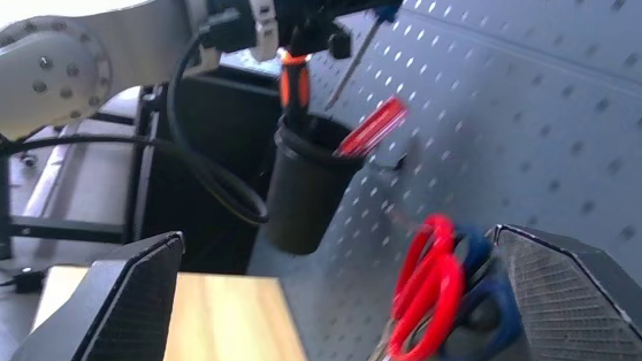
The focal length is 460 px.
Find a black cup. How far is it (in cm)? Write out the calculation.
Pixel: (310, 182)
Edge pixels: (272, 180), (345, 189)
Size in the image = √((345 - 272)² + (189 - 180)²) = 74 px
True size ≈ 6.1 cm
Distance = focal length × true size / size in the image = 460 × 6.1 / 74 = 37.9 cm
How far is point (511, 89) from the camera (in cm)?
27.6
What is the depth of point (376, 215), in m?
0.410
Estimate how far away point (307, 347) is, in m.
0.518
